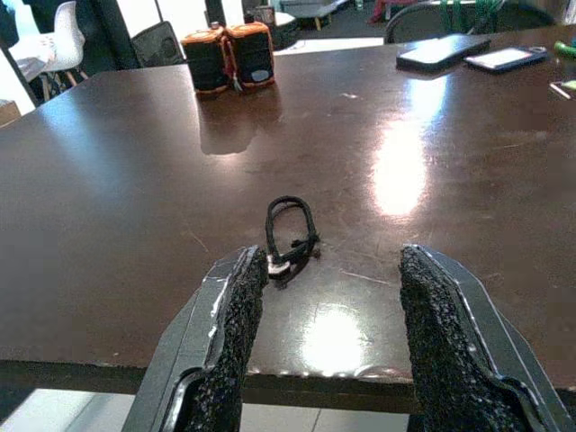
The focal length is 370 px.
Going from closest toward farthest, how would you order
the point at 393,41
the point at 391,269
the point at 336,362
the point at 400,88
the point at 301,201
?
the point at 336,362 → the point at 391,269 → the point at 301,201 → the point at 400,88 → the point at 393,41

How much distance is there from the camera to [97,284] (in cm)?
28.3

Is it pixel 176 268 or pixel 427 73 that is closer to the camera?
pixel 176 268

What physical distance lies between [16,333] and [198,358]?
255 mm

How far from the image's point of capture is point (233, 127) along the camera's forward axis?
500mm

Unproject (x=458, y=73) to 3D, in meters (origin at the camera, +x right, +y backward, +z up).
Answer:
(0.244, -0.549, 0.220)

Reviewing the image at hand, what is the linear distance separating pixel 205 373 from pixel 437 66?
2.040 feet

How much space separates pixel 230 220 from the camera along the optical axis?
327mm

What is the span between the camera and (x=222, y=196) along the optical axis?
1.184 feet

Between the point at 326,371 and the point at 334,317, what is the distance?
0.118 feet

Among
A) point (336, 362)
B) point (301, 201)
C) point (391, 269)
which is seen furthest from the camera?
point (301, 201)

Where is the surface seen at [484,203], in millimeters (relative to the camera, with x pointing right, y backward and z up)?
(152, -298, 15)

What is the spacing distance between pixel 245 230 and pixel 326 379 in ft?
0.48

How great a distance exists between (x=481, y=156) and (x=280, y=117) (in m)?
0.26

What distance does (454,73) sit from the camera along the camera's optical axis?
55.2 cm

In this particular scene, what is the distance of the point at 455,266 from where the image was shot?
9.1cm

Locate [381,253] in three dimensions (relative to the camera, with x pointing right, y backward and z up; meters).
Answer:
(0.063, -0.269, -0.022)

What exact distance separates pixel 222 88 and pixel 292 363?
52.9cm

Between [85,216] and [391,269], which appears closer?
[391,269]

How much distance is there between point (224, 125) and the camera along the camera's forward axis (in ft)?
1.67

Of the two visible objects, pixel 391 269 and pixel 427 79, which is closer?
pixel 391 269

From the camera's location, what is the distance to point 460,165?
349 mm

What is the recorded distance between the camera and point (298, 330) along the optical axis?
0.23m
